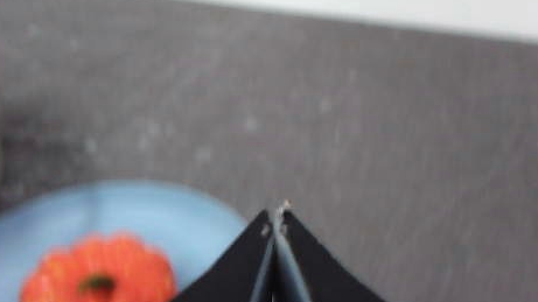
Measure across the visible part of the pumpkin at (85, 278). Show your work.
Real size ~ 7.4 cm
Opposite edges: (25, 281), (173, 276)
Apparent size = sqrt((173 - 25)**2 + (281 - 276)**2) = 148 px
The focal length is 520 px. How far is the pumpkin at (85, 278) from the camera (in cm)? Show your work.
Distance from the camera = focal length * real size / apparent size = 520 * 7.4 / 148 = 26.0 cm
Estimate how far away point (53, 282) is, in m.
0.265
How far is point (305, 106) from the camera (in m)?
0.545
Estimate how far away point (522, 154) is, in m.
0.481
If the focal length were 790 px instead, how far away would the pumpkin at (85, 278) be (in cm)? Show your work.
Distance from the camera = focal length * real size / apparent size = 790 * 7.4 / 148 = 39.5 cm
